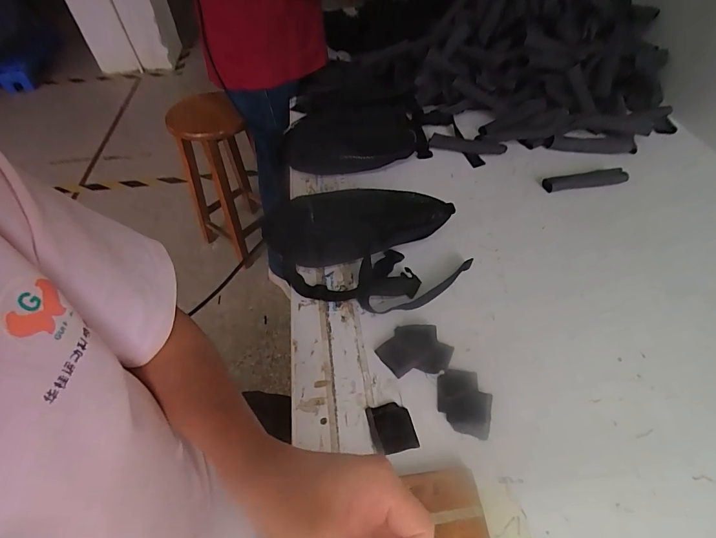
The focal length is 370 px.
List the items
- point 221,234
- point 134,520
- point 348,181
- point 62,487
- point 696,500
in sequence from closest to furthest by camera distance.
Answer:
point 62,487 → point 134,520 → point 696,500 → point 348,181 → point 221,234

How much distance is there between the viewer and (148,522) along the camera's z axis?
0.774 feet

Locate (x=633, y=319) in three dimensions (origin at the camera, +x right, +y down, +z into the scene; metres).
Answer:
(0.391, 0.071, 0.528)

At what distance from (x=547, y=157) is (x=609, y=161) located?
0.12 m

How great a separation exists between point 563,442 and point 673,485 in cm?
10.5

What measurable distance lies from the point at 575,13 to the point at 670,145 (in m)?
0.35

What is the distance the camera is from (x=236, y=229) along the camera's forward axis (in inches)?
62.85

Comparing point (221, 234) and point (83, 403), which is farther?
point (221, 234)

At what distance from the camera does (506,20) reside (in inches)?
31.69

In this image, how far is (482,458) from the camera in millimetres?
402

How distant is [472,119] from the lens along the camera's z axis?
0.84 m

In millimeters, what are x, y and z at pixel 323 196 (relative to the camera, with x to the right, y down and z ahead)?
(-55, -116, 593)

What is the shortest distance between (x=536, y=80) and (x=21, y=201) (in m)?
0.92

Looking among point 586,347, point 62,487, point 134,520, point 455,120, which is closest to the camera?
point 62,487

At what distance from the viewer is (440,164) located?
770mm

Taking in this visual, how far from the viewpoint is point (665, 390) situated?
450 millimetres

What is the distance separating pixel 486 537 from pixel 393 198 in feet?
1.50

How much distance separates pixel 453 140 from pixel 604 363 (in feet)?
1.68

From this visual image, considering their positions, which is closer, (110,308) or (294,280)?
(110,308)

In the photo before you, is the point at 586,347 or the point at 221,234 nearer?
the point at 586,347

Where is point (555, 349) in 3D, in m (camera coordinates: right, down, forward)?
(0.258, 0.105, 0.487)

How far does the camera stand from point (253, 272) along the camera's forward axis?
1638 millimetres

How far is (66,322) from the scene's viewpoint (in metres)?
0.19
